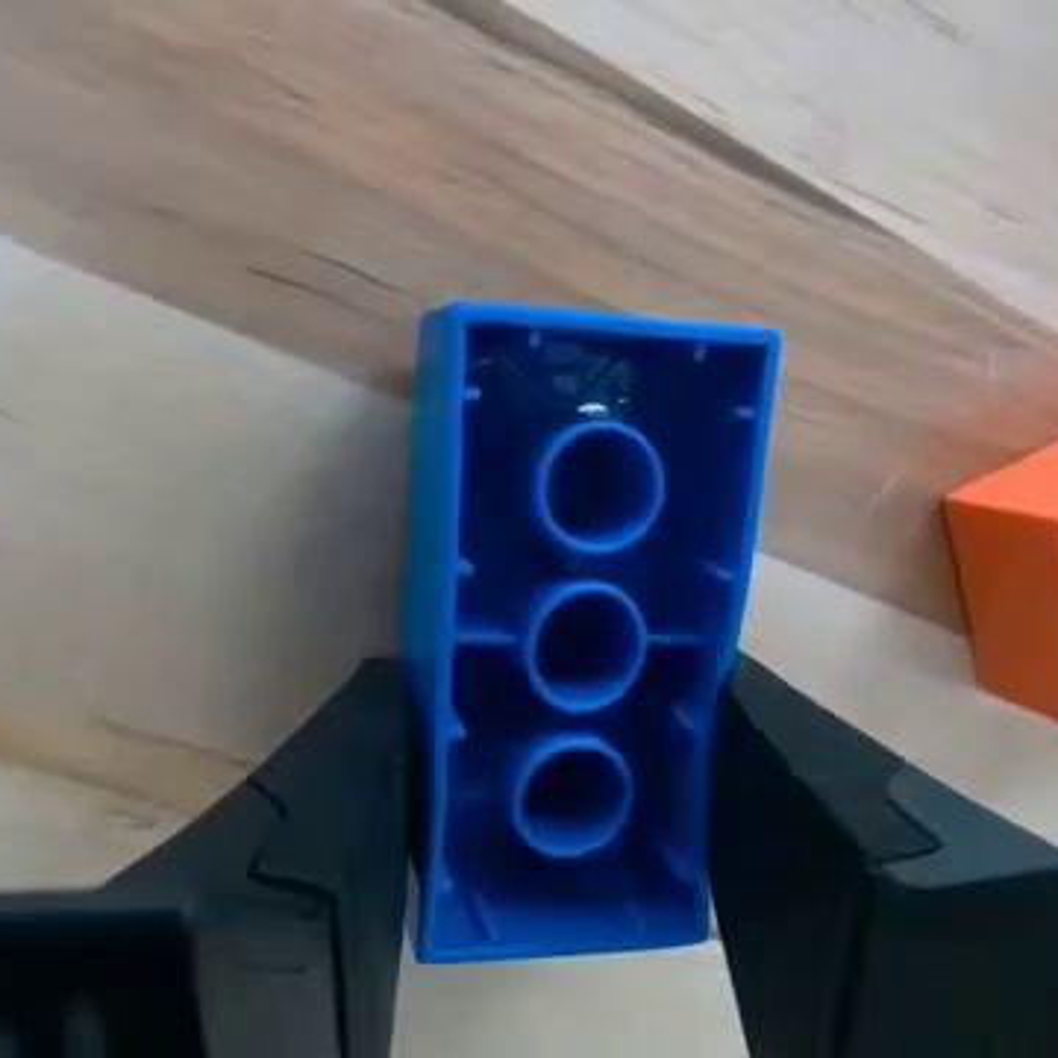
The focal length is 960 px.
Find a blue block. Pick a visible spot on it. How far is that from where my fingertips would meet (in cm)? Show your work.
Where the fingertips would meet: at (547, 694), depth: about 10.9 cm
Blue block: at (595, 412), depth: about 9.1 cm
Ahead = object depth - fingertip depth = 9.1 - 10.9 = -1.8 cm
Right of the fingertips: about 0.3 cm
Down from the fingertips: about -3.0 cm
Total distance = sqrt(ahead^2 + right^2 + down^2) = sqrt((-1.8)^2 + 0.3^2 + (-3.0)^2) = 3.5 cm
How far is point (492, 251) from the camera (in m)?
0.107
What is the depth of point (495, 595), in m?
0.092
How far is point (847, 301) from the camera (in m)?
0.122
